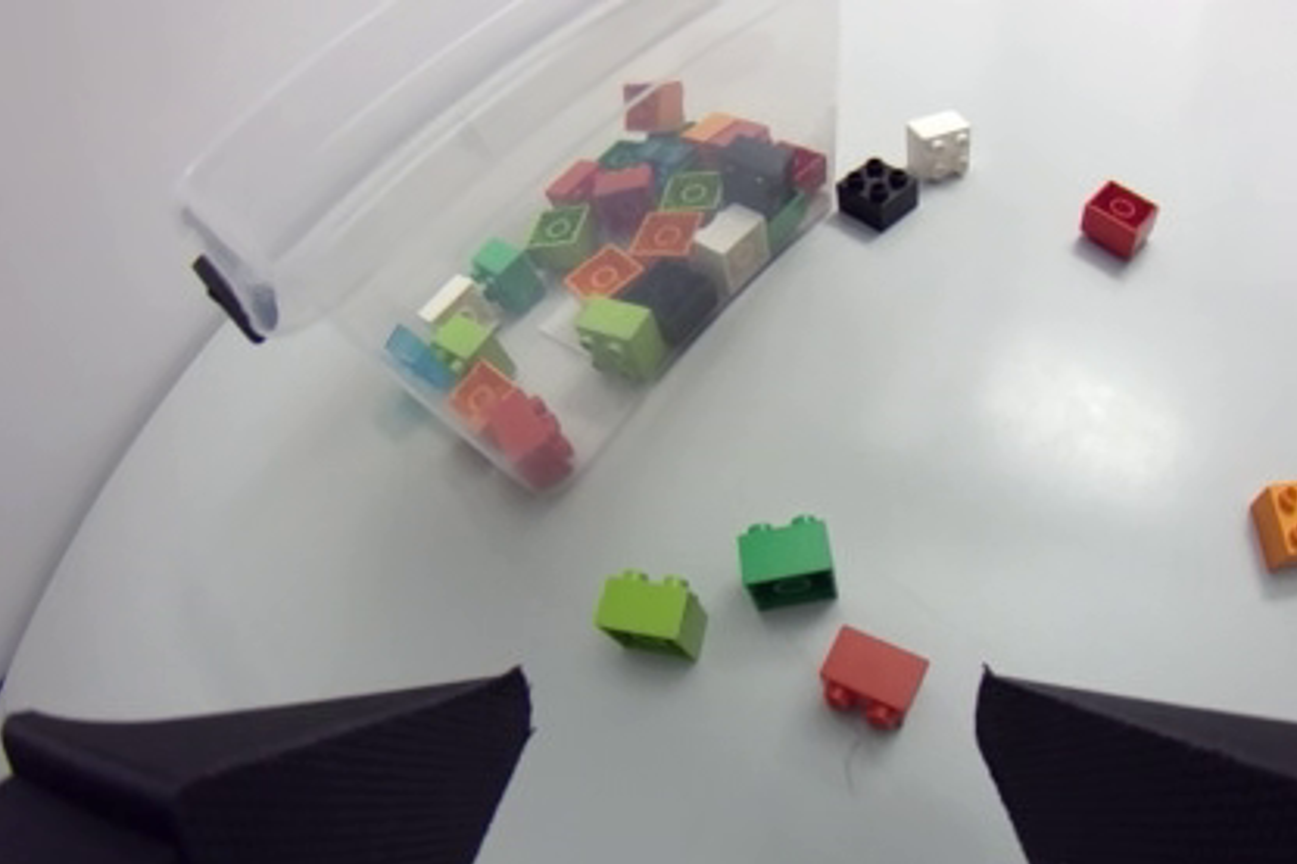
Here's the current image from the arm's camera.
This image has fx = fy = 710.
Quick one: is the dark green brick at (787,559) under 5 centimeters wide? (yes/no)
Yes
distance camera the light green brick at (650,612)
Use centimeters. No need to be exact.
Roughly 24 centimeters from the viewpoint.
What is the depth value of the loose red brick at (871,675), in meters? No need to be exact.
I'd estimate 0.22 meters.
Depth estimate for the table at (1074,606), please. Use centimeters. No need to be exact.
Somewhere near 25 centimeters.
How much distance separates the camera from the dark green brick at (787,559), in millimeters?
244 millimeters, roughly.
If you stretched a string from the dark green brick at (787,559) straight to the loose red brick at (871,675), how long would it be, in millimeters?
My estimate is 50 millimeters.
